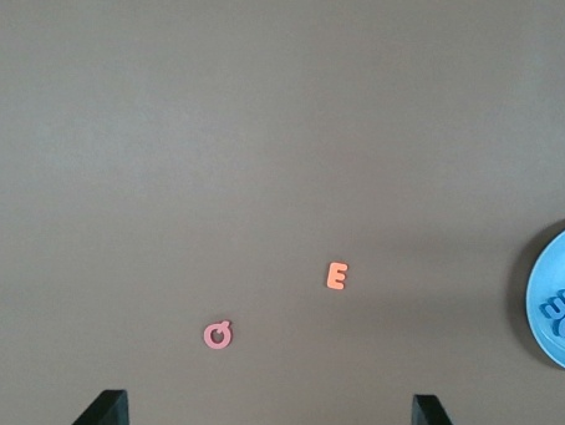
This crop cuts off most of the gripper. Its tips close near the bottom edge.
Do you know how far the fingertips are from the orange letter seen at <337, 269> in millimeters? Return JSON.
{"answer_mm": 424}
